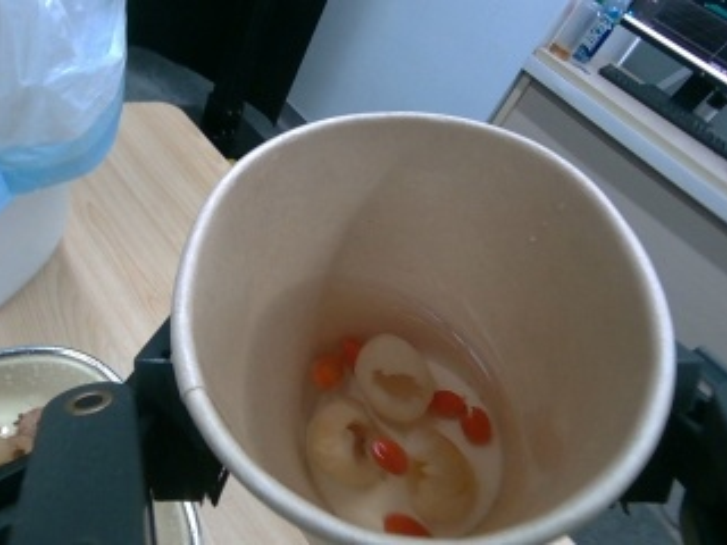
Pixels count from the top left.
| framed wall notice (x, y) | not in the image |
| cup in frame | yes |
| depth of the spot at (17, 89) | 0.232 m |
